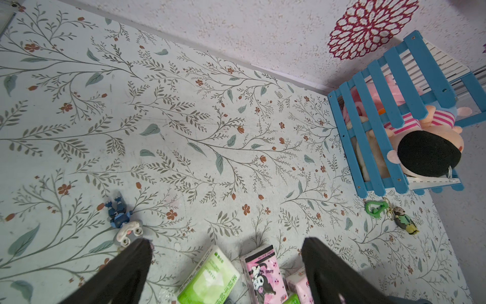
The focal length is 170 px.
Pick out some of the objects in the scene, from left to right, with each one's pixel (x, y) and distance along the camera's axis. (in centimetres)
1. blue toy figurine: [118, 214]; 22.3 cm
2. green box: [215, 276]; 23.5 cm
3. pink and black box: [263, 276]; 25.8 cm
4. light pink box: [298, 283]; 27.6 cm
5. blue wooden crate: [349, 125]; 47.4 cm
6. green keychain: [375, 212]; 43.4 cm
7. pink plush toy: [399, 98]; 41.5 cm

